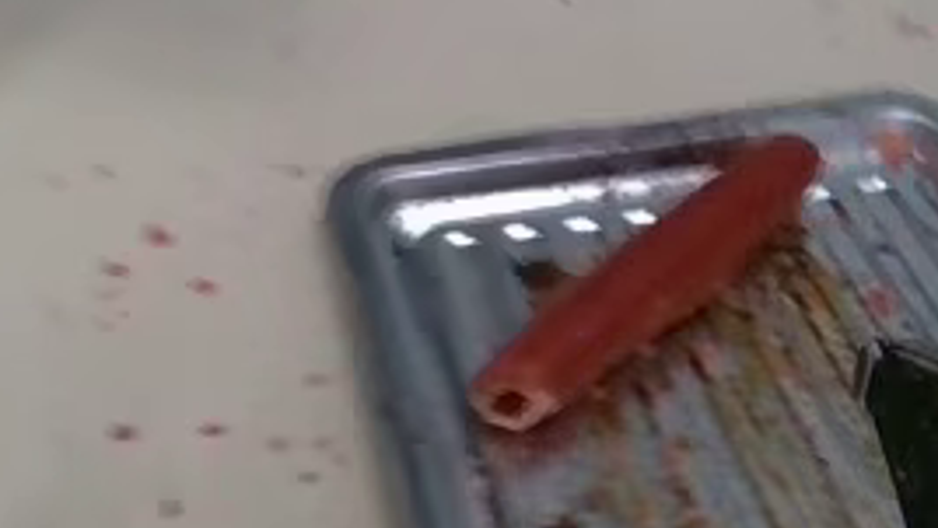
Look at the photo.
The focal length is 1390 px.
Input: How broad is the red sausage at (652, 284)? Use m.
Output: Roughly 0.016 m.
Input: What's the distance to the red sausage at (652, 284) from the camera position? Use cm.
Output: It's 24.8 cm away.
